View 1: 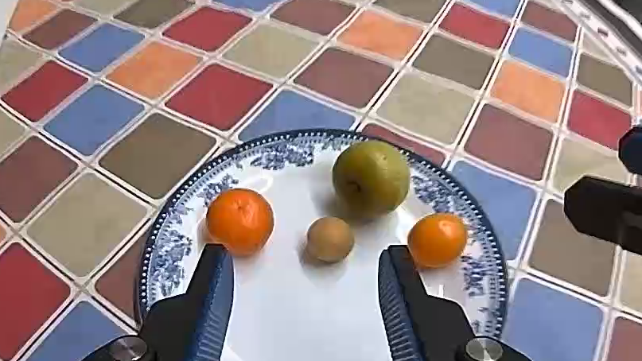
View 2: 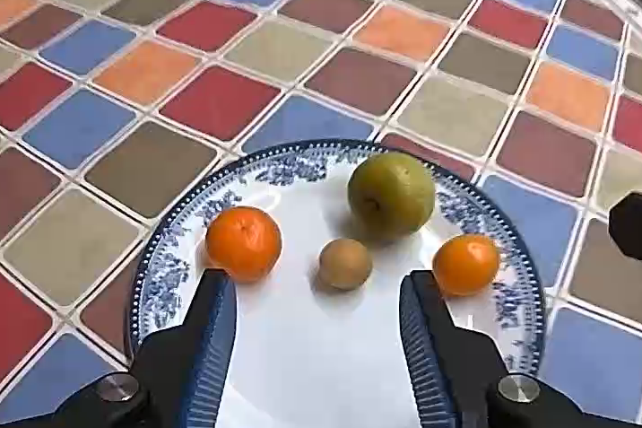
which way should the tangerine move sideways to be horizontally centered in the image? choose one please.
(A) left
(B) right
A
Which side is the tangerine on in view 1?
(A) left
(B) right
B
